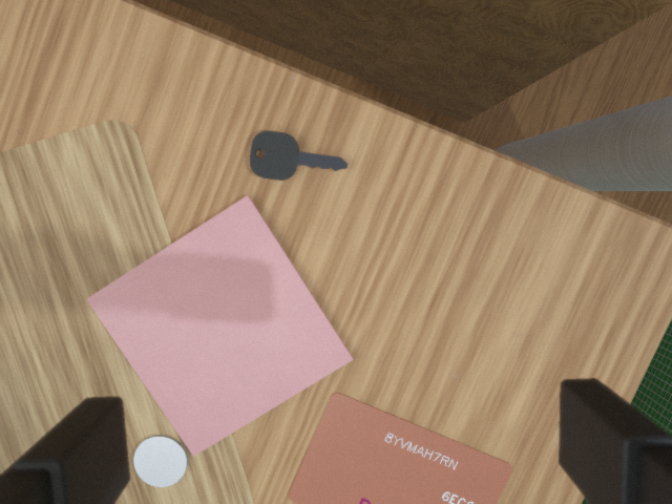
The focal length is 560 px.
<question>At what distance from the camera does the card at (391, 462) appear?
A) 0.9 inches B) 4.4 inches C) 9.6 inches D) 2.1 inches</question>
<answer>C</answer>
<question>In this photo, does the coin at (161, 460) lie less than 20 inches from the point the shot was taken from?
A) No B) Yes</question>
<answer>B</answer>
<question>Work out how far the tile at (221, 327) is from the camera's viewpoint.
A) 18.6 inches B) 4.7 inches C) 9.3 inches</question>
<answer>C</answer>
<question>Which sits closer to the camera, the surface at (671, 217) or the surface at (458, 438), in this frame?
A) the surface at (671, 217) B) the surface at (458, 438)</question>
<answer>B</answer>
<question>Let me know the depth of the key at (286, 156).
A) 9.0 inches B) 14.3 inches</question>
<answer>A</answer>
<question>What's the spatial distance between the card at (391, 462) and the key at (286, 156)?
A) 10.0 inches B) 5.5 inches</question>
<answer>B</answer>
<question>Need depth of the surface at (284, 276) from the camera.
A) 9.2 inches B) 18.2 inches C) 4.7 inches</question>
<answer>A</answer>
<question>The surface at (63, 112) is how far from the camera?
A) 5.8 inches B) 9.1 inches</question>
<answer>B</answer>
